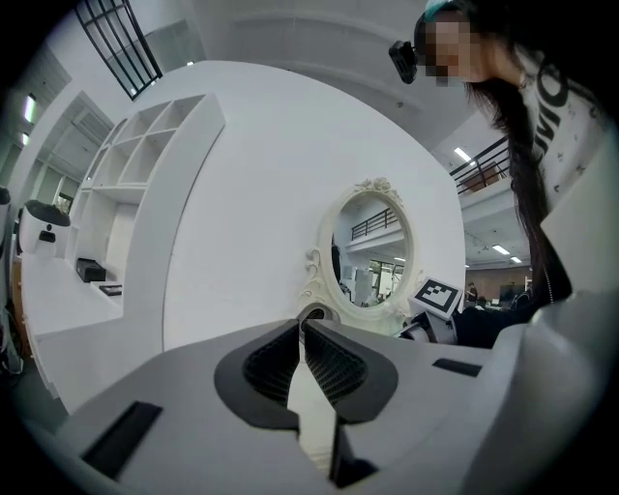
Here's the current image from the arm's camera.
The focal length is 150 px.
Operator: Distance from pixel column 345, row 180 to pixel column 391, row 158, in cm? No need to be exact.
Robot: about 43 cm
Operator: How far does the camera sit from pixel column 391, row 158, in cm? No need to be exact.
Robot: about 81 cm
Operator: Along the viewing direction, how far away is pixel column 262, row 196, in cm? No need to be exact.
Robot: about 66 cm
Operator: Taking 30 cm as the threshold, is pixel column 362, row 285 beyond it from the camera?
Robot: yes
Operator: I want the one farther from the camera, pixel column 345, row 180 or pixel column 319, row 252.
Robot: pixel column 345, row 180
Operator: What depth would a depth sensor at the camera report for pixel column 189, row 337, in cm? No need to be exact.
Robot: about 51 cm
Operator: distance from pixel column 319, row 252 to pixel column 362, row 285, in cm? No need to be exact.
Robot: about 27 cm
